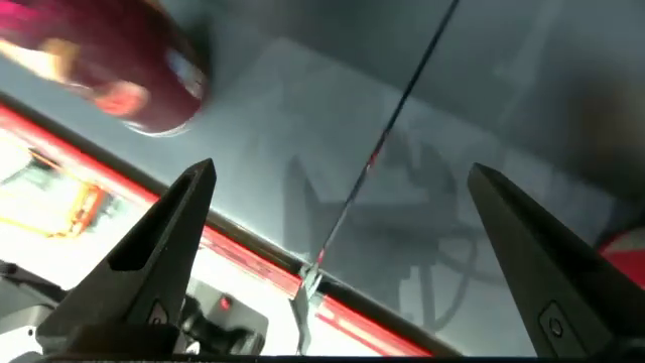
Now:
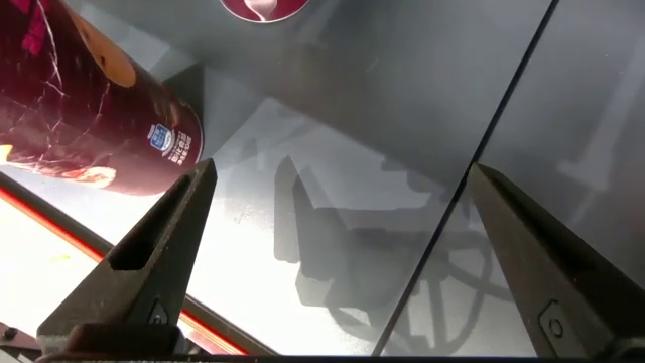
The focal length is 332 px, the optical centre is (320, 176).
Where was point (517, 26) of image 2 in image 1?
out of view
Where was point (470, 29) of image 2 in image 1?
out of view
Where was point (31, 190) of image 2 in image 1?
[57, 127]
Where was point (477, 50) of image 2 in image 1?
out of view
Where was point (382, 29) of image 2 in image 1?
out of view
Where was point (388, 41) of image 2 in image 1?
out of view
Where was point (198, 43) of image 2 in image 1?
out of view
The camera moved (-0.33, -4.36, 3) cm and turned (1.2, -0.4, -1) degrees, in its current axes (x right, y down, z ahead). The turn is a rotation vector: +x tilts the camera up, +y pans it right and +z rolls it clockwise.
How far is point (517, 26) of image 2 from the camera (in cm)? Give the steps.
Same point in image 1: out of view, so can't triangulate
Depth by eye: about 22.6 cm
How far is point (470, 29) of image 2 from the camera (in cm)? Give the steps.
Same point in image 1: out of view, so can't triangulate
Depth by eye: about 22.7 cm
